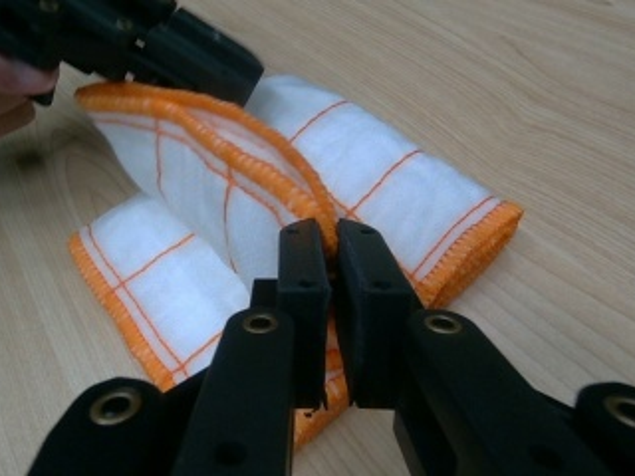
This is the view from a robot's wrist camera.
The direct distance between the cloth at (389, 169) and pixel (48, 149) works out to 195 mm.
Between pixel (491, 288) and pixel (312, 421), the one closer to the camera is pixel (312, 421).
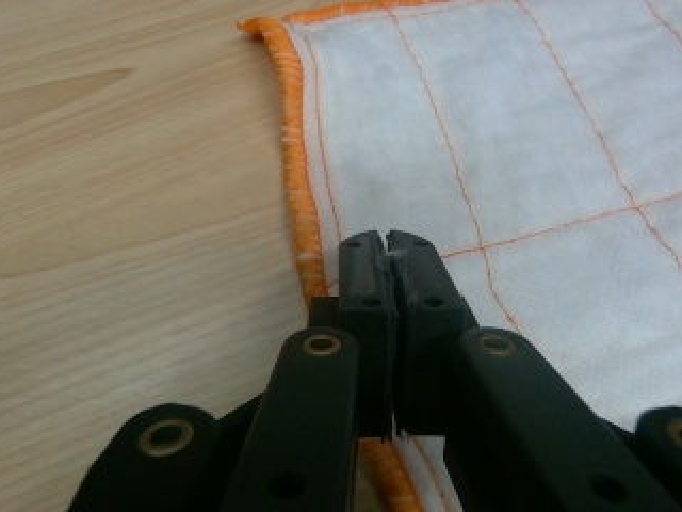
The direct distance between the cloth at (546, 161) and pixel (459, 325) works out to 82 mm.
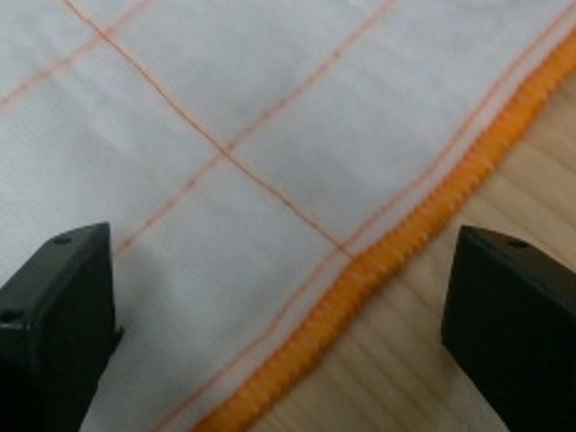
The direct distance between pixel (268, 288) and pixel (452, 128) works out to 59 mm.
